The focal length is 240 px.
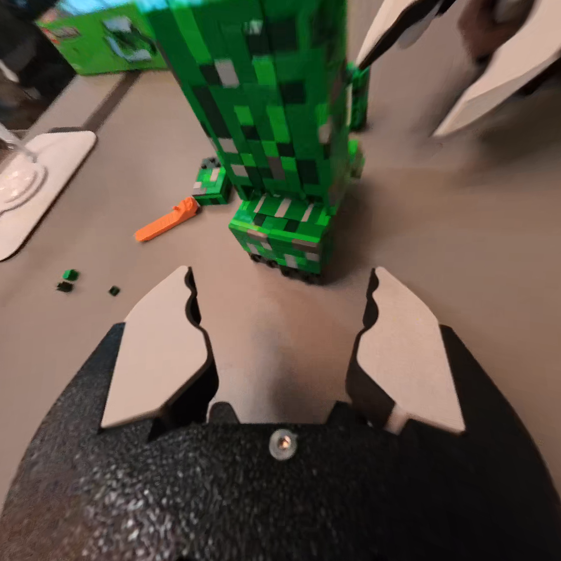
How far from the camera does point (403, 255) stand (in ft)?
0.571

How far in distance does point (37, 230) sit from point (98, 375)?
362 mm

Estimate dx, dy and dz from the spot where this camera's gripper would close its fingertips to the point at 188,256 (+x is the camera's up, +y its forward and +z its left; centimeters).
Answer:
(1.3, 8.0, 8.8)

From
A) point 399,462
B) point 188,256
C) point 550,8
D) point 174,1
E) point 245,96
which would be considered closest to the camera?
point 399,462

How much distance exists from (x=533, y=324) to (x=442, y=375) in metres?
0.125

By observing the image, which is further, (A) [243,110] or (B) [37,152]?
(B) [37,152]

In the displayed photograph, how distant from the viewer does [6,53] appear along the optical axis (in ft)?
6.171

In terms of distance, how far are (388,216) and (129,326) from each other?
18.8 cm

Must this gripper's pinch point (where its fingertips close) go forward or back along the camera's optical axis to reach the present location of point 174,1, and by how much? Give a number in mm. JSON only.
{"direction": "back", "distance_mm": 69}

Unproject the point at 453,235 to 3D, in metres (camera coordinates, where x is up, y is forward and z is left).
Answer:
(0.032, 0.170, -0.125)

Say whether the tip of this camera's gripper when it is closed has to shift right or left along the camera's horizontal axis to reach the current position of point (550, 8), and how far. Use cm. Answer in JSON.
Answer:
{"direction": "right", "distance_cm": 13.3}

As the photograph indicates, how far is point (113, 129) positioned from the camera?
35.5 cm

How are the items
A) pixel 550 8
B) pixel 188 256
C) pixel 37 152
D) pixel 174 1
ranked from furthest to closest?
pixel 37 152
pixel 188 256
pixel 550 8
pixel 174 1

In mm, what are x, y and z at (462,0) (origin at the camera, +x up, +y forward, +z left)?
(320, 268, -208)

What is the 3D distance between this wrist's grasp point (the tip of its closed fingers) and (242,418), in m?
0.106

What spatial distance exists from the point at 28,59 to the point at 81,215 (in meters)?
2.884

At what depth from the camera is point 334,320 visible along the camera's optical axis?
0.552 ft

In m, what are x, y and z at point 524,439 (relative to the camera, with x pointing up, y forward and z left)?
(-0.037, 0.054, -0.056)

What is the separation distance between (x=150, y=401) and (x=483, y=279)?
19.5 cm

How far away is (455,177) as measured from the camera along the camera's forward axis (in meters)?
0.187

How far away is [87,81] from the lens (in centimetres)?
45.1

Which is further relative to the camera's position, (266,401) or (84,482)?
(266,401)

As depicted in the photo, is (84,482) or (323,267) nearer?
(84,482)

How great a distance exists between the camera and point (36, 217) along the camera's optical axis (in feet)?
1.004

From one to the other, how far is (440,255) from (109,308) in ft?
0.935

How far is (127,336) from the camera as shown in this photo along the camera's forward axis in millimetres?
79

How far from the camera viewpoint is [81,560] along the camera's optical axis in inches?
1.42
